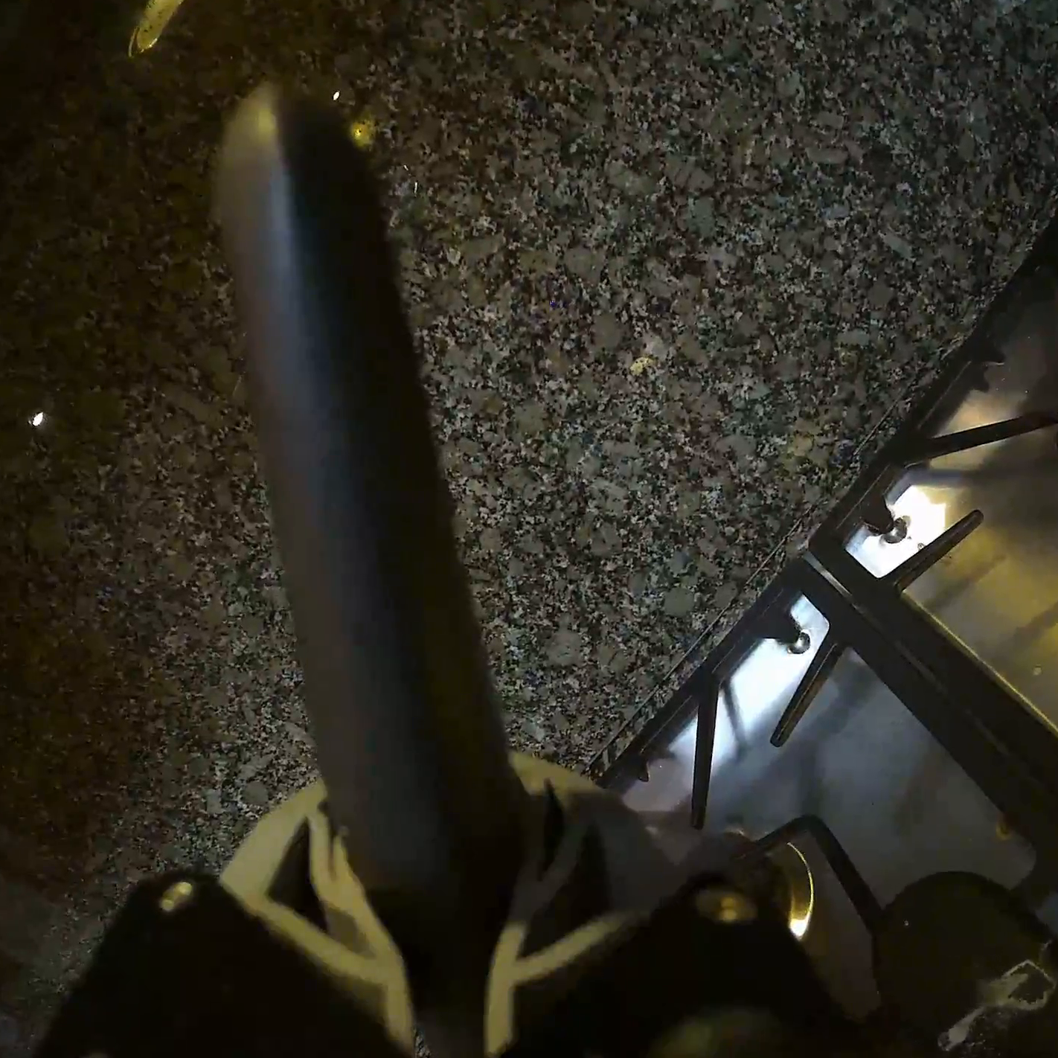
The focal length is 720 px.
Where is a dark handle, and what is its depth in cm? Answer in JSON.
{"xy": [410, 744], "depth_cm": 8.3}
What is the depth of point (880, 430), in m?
0.45
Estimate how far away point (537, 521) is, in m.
0.47
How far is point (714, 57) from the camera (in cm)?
37.3
